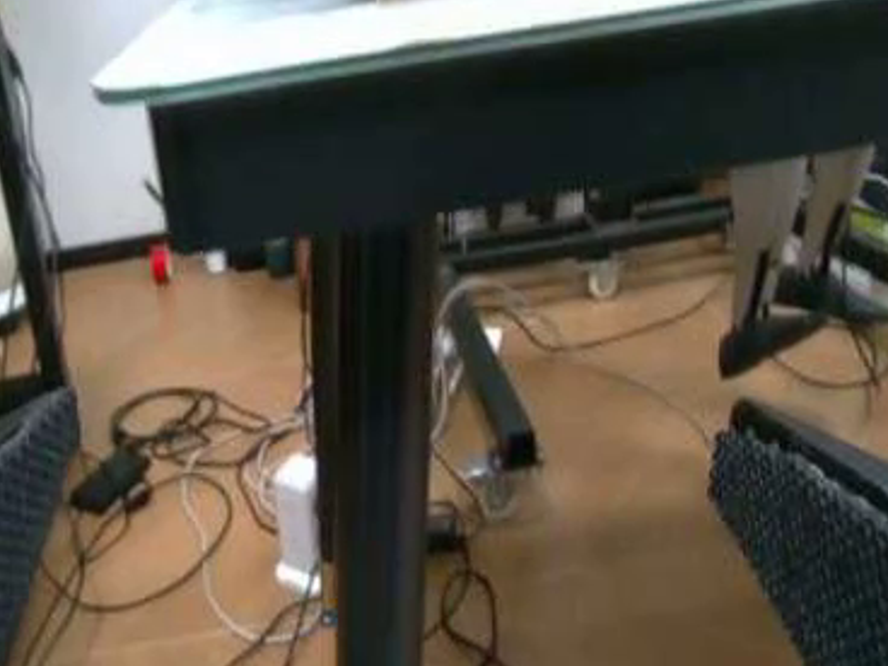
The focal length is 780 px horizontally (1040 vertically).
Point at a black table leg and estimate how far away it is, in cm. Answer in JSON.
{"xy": [389, 266], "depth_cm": 32.3}
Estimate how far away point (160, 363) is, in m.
2.04
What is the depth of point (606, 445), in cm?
153.9
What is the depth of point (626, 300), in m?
2.01
